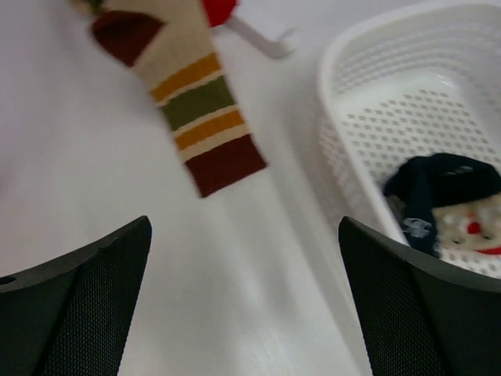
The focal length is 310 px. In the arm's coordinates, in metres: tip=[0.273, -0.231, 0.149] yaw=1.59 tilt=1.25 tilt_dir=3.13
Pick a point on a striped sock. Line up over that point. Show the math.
Striped sock: at (171, 54)
Where the gripper would land: (234, 263)
Error right in the image ≈ -0.054 m
Error up in the image ≈ 0.147 m
Image right, in the arm's axes = (cos(yaw), sin(yaw)) = (cos(1.59), sin(1.59)) = (-0.019, 1.000)
Image up, in the arm's axes = (-sin(yaw), cos(yaw)) = (-1.000, -0.019)
Move = error right × image right + error up × image up = -0.054 × (-0.019, 1.000) + 0.147 × (-1.000, -0.019) = (-0.146, -0.057) m
Goal = tip + move = (0.273, -0.231) + (-0.146, -0.057) = (0.127, -0.288) m
Length of the move = √((-0.146)² + (-0.057)²) = 0.157 m
Lined up to begin with (within 0.02 m)? 0.157 ≥ 0.02, so no
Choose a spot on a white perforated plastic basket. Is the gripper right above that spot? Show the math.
White perforated plastic basket: at (409, 84)
Where the gripper would land: (234, 263)
Error right in the image ≈ 0.195 m
Error up in the image ≈ 0.197 m
Image right, in the arm's axes = (cos(yaw), sin(yaw)) = (cos(1.59), sin(1.59)) = (-0.019, 1.000)
Image up, in the arm's axes = (-sin(yaw), cos(yaw)) = (-1.000, -0.019)
Move = error right × image right + error up × image up = 0.195 × (-0.019, 1.000) + 0.197 × (-1.000, -0.019) = (-0.201, 0.191) m
Goal = tip + move = (0.273, -0.231) + (-0.201, 0.191) = (0.072, -0.040) m
Length of the move = √((-0.201)² + 0.191²) = 0.277 m
Lined up (within 0.02 m)? 0.277 ≥ 0.02, so no
